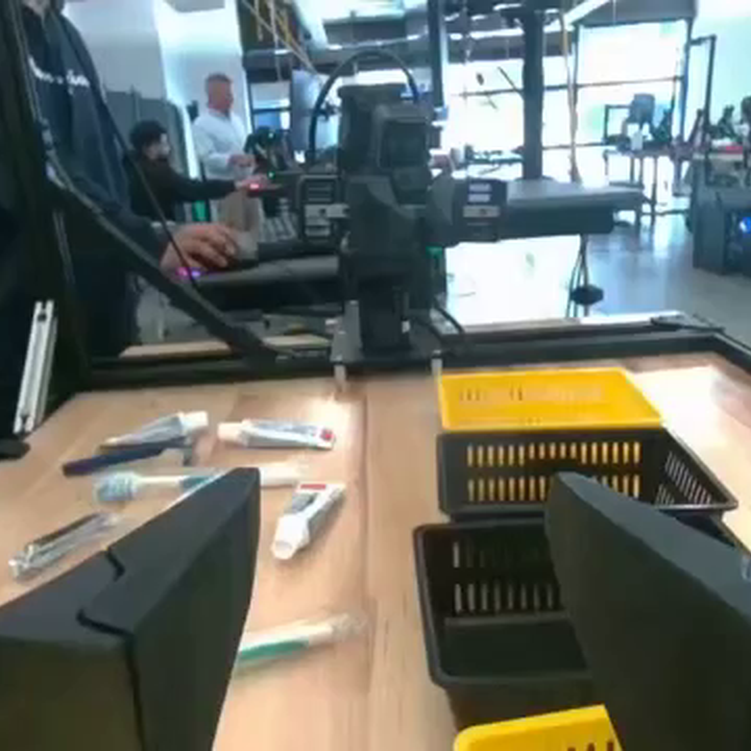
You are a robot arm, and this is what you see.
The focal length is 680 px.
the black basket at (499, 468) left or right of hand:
right
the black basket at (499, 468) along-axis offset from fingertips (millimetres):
317
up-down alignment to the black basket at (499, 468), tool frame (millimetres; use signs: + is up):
-163
